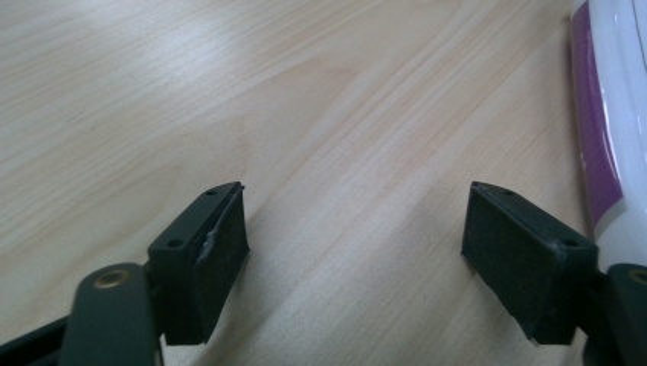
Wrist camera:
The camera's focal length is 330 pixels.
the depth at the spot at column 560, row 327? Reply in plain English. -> In camera coordinates, the spot at column 560, row 327 has a depth of 0.063 m.
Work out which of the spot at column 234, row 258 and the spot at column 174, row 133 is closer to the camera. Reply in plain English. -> Of the spot at column 234, row 258 and the spot at column 174, row 133, nearest the camera position is the spot at column 234, row 258.
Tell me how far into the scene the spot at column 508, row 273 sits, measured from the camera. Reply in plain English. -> The estimated depth of the spot at column 508, row 273 from the camera is 0.072 m.
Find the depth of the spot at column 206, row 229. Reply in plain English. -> Judging by eye, the spot at column 206, row 229 is 0.072 m from the camera.
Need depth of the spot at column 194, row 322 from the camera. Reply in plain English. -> Measured from the camera, the spot at column 194, row 322 is 0.065 m away.
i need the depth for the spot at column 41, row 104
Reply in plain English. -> In camera coordinates, the spot at column 41, row 104 has a depth of 0.139 m.
